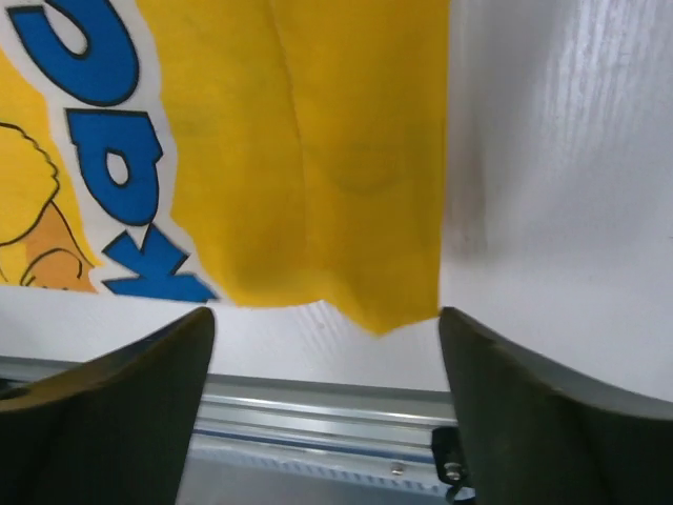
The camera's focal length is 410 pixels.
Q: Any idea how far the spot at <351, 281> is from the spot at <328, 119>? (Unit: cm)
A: 6.0 centimetres
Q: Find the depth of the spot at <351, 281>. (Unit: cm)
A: 15.6 centimetres
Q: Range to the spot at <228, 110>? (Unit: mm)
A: 134 millimetres
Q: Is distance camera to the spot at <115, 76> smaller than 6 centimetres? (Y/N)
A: N
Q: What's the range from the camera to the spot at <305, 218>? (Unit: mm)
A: 152 millimetres
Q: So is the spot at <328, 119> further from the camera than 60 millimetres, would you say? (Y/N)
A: Y
